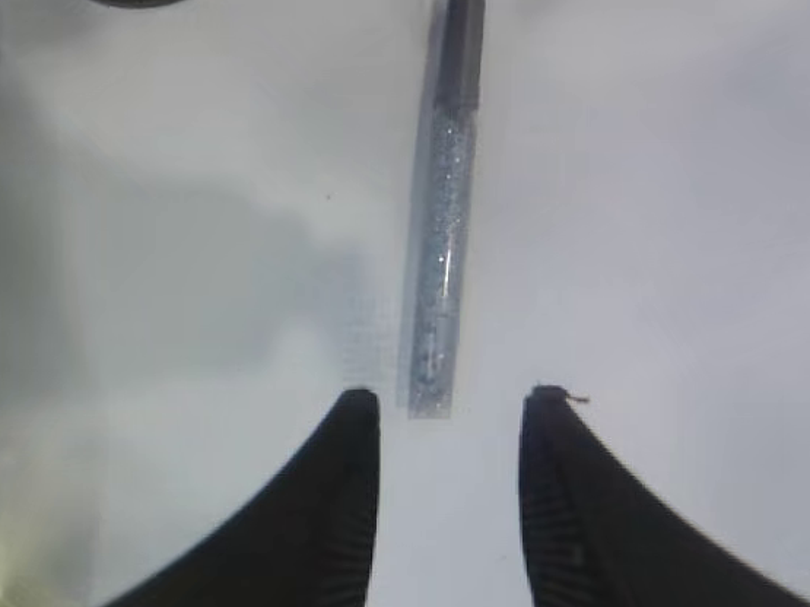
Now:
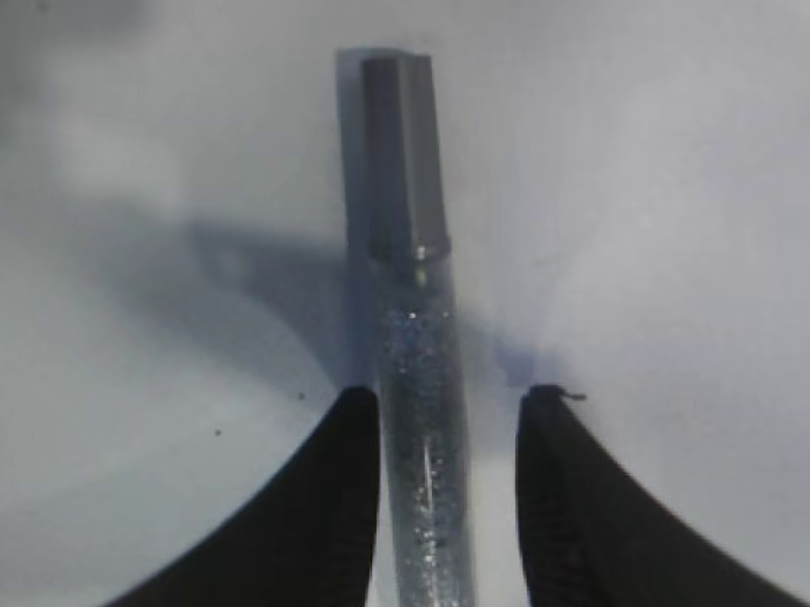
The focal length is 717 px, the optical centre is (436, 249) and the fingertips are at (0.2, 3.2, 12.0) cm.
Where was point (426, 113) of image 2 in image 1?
[479, 29]
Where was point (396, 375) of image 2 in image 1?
[438, 167]
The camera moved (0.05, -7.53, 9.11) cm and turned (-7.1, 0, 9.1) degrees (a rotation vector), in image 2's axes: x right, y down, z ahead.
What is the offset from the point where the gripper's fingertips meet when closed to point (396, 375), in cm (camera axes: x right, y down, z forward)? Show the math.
Same point in image 1: (438, 167)
Lens distortion: small
With the camera's turn undone = (438, 167) rotated by (7.1, 0, -9.1) degrees = (418, 76)
Shift in y = 76 − 375 = -299 px
Pixels from centre = 76 − 249 = -173 px
Depth = (focal length × move down − pixels from centre × move ahead) ÷ shift = (717 × (-7.53) − (-173) × 9.11) ÷ (-299) = (-5399.01 − (-1576.03)) ÷ (-299) = -3822.98 ÷ (-299) = 12.8 cm
Right of the camera = (x − centre x) × depth ÷ focal length = (396 − 436) × 12.8 ÷ 717 = -0.7 cm
Down from the camera = (y − centre y) × depth ÷ focal length = (375 − 249) × 12.8 ÷ 717 = 2.2 cm
Offset = (right, down, depth) − fingertips = (-0.7, 2.2, 12.8) − (0.2, 3.2, 12.0) = (-0.9, -1.0, 0.8) cm
Between the fingers? maybe
